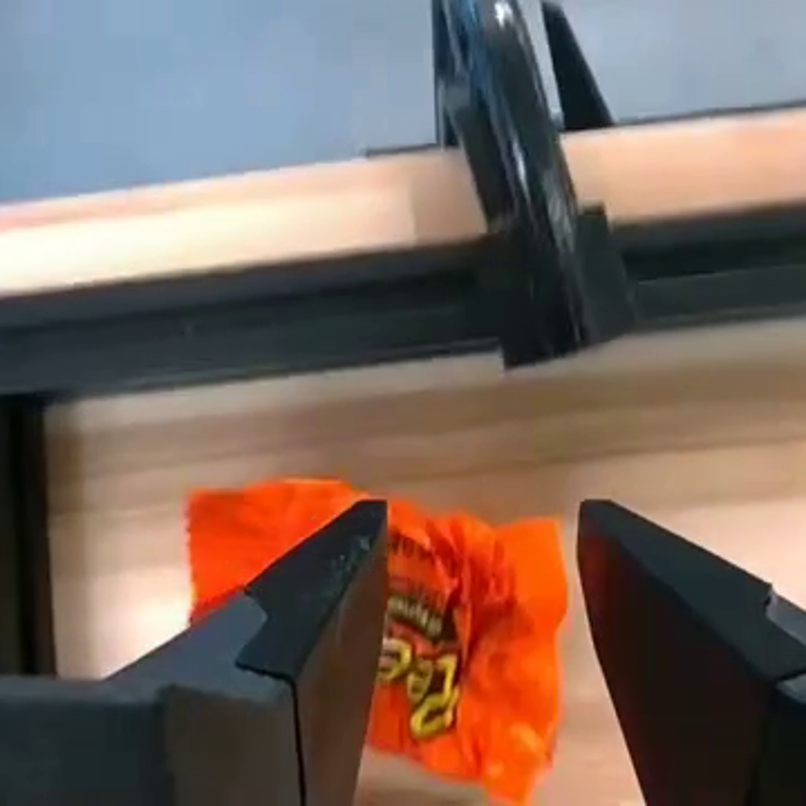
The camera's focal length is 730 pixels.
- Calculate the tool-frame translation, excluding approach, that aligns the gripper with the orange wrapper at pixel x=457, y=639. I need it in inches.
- Left: 0.2 in; down: 1.3 in.
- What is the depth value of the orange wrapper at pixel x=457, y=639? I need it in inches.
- Approx. 5.5 in.
